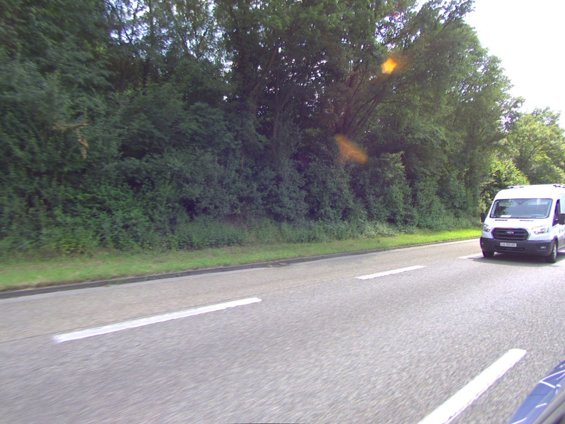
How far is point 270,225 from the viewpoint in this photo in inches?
586

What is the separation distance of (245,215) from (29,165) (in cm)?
814

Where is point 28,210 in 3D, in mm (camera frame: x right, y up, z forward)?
(-6789, 44, 9101)

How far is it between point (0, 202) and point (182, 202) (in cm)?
541

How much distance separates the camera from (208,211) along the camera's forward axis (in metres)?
13.6

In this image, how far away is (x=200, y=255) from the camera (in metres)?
10.5

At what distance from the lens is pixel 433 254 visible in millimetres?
12534

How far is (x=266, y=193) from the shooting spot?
18068mm

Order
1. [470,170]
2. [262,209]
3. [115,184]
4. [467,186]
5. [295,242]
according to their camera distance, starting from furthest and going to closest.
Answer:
[470,170], [467,186], [262,209], [295,242], [115,184]

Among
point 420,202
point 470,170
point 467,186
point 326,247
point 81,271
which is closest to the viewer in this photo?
point 81,271

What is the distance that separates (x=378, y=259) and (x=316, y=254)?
197 centimetres

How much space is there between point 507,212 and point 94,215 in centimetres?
1415

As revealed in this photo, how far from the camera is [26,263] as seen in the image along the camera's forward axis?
315 inches

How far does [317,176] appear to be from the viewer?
18611mm

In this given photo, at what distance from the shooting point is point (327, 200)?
1803 centimetres

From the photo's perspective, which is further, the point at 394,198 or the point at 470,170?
the point at 470,170

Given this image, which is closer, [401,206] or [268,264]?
[268,264]

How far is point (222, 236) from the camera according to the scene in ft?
40.2

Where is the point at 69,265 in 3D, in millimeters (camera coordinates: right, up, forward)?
(-5129, -1230, 8276)

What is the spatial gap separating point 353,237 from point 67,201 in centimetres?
1244

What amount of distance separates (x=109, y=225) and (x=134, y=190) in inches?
68.6

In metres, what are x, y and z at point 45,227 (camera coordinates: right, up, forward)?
(-6.27, -0.39, 9.04)

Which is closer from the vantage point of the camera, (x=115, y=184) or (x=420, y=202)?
(x=115, y=184)
